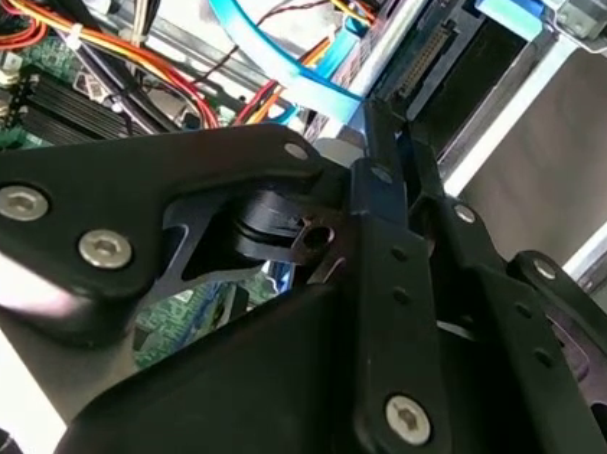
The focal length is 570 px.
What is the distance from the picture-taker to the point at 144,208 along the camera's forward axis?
83 millimetres

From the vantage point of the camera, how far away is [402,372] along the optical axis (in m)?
0.072

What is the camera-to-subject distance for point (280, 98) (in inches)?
9.77

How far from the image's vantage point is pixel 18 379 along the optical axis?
2.80 inches

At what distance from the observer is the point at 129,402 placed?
0.063 meters

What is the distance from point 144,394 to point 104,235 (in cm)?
2.2

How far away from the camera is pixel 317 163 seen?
0.114 meters

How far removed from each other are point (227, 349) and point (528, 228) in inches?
7.52

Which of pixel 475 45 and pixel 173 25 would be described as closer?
pixel 475 45

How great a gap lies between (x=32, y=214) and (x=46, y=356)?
0.018 m

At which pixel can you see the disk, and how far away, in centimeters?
[454,51], 14.6 centimeters

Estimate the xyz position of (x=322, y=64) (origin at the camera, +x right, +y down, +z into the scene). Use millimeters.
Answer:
(8, -66, 226)

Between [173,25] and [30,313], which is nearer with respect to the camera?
[30,313]

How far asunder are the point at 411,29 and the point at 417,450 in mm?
115

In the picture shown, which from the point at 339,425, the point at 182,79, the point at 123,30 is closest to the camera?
the point at 339,425

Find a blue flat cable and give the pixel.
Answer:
[276,67]

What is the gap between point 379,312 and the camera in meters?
0.080

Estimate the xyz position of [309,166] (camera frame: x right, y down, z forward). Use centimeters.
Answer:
(0.1, -1.2, 11.2)

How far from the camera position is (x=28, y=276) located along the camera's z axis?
0.068m
